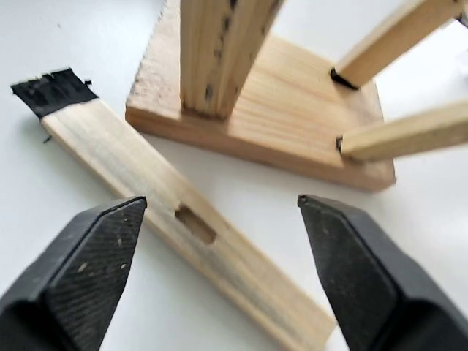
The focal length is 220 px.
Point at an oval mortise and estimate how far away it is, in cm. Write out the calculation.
Pixel: (191, 221)
Opposite edges: (179, 208), (213, 242)
Span in the image = √((213 - 179)² + (242 - 208)²) = 48 px
Physical span ≈ 2.9 cm
Distance from the camera = focal length · physical span / span in the image = 220 · 2.9 / 48 = 13.3 cm
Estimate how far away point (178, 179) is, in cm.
13.9
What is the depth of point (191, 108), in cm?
14.9
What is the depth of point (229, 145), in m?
0.163
